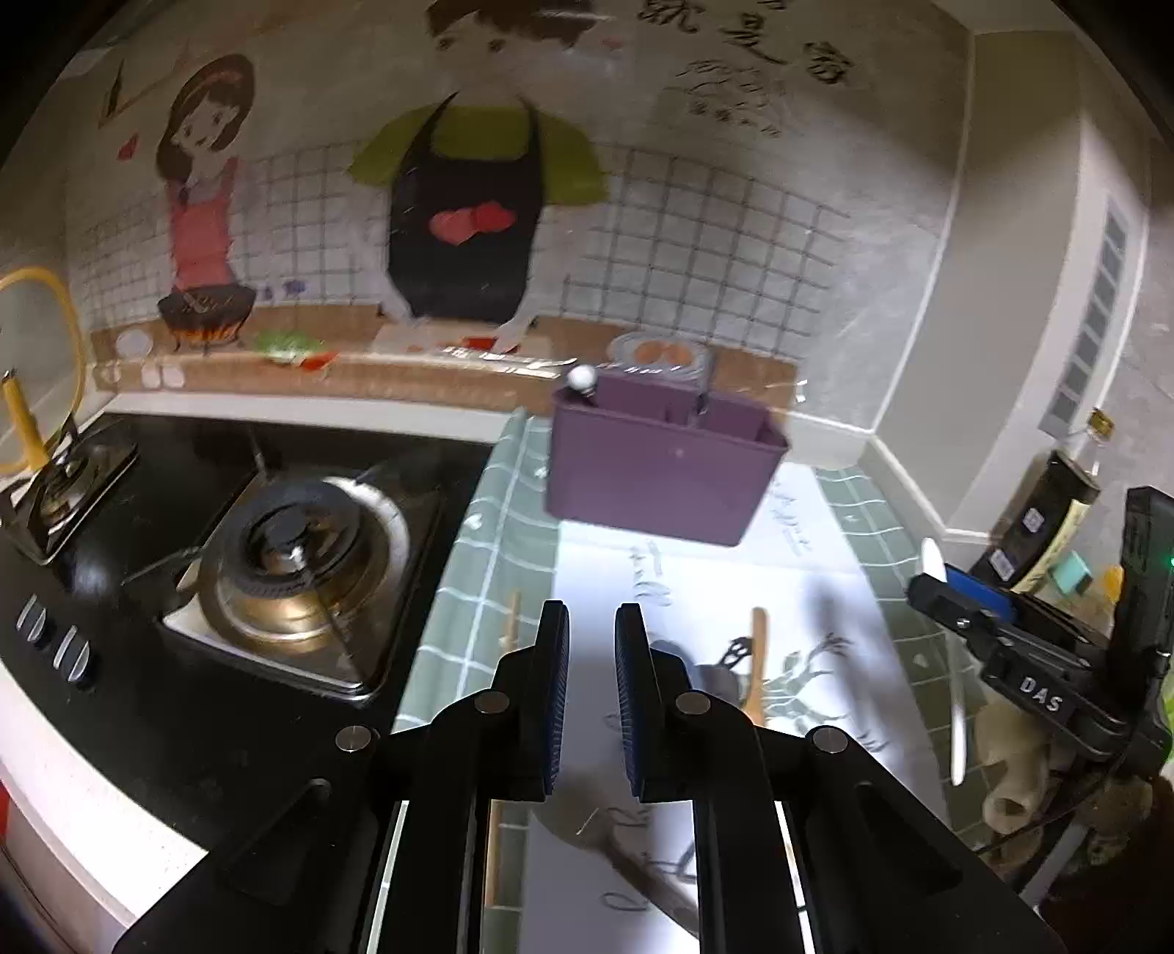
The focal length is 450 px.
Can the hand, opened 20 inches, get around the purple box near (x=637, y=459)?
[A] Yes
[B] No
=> [A] Yes
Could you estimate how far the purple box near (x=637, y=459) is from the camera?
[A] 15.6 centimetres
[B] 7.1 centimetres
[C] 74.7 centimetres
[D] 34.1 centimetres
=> [D] 34.1 centimetres
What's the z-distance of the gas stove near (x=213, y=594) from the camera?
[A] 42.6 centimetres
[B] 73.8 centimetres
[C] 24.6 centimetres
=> [C] 24.6 centimetres
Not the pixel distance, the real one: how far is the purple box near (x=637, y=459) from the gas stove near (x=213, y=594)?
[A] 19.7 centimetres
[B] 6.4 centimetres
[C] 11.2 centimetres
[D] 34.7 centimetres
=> [D] 34.7 centimetres
